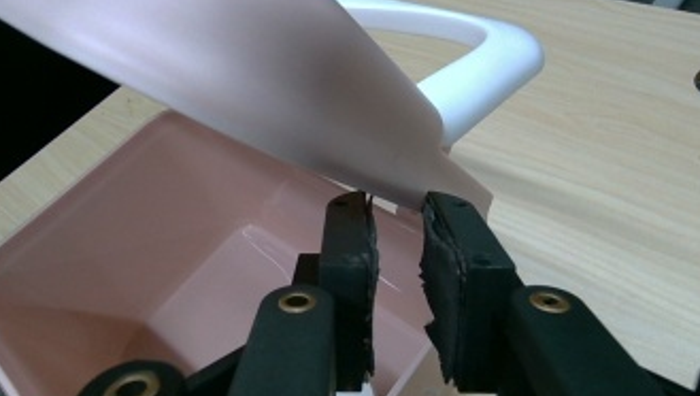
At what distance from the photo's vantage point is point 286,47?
0.072 meters

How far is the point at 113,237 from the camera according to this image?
0.960 feet

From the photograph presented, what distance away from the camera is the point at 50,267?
0.878 ft

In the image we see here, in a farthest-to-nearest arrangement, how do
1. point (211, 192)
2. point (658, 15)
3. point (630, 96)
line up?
point (658, 15), point (630, 96), point (211, 192)

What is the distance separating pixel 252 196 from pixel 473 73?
244mm

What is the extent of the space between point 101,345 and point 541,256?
0.304 metres

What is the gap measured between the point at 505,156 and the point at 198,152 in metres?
0.232

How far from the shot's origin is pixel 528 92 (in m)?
0.404

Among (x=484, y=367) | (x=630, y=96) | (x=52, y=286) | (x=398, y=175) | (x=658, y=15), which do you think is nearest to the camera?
(x=484, y=367)

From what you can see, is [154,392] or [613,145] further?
[613,145]

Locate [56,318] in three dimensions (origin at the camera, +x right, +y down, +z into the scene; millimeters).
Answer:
(-177, 73, 280)

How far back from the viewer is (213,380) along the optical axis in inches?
2.49

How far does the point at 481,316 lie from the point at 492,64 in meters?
0.095

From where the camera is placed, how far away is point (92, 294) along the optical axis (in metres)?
0.297

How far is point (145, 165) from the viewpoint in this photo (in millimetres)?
289

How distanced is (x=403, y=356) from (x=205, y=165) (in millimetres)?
182

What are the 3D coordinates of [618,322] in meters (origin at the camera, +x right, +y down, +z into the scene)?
(0.163, 0.076, 0.277)

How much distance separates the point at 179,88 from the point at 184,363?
0.971 feet

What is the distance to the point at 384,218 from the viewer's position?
0.685 feet

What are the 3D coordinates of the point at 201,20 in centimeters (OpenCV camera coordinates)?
(-2.1, -2.5, 6.5)

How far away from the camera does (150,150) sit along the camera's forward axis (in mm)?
287

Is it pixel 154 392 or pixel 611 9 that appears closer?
pixel 154 392

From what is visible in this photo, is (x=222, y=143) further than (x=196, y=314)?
No
